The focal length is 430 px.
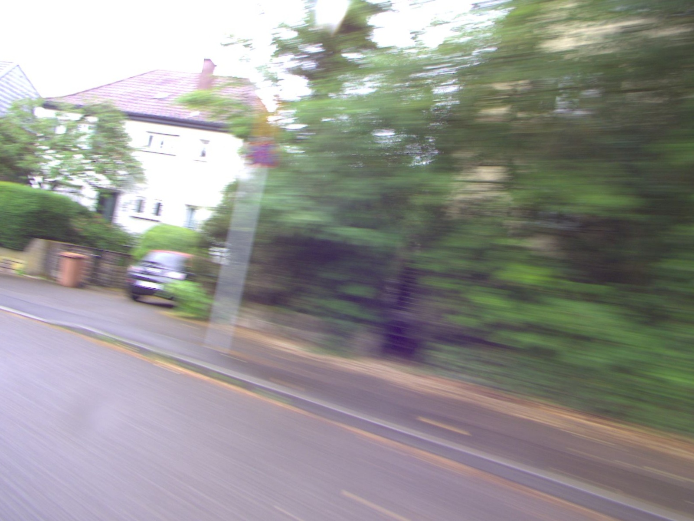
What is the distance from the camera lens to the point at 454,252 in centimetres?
641

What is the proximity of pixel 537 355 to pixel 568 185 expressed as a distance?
2448mm

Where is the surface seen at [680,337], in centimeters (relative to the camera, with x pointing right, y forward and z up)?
(421, 540, -93)

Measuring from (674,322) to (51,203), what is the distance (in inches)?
583

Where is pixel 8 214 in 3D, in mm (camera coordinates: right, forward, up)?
(-9627, 12163, 1243)

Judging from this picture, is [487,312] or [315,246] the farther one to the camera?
[315,246]

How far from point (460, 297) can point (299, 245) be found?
3.29 meters

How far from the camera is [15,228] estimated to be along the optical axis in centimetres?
1219

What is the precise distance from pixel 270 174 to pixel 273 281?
6.57 ft

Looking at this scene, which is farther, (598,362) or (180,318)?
(180,318)

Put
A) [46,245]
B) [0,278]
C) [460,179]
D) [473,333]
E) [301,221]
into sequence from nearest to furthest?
[460,179] < [301,221] < [473,333] < [0,278] < [46,245]

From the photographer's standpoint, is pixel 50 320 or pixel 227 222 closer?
pixel 50 320

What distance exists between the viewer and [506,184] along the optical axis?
687 cm

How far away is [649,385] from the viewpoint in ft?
18.4

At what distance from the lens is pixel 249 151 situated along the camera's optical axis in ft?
20.1

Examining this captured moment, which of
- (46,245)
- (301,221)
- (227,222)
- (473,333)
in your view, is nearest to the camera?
(301,221)

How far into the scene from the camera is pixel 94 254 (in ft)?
48.9

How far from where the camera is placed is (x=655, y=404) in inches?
218

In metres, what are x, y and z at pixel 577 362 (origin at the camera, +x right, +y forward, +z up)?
(3.29, 6.10, -1.41)

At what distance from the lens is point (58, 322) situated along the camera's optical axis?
7.30m

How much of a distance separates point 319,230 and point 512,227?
305cm

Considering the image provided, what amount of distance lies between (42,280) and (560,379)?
13.2m

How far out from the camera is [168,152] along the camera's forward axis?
1875 cm
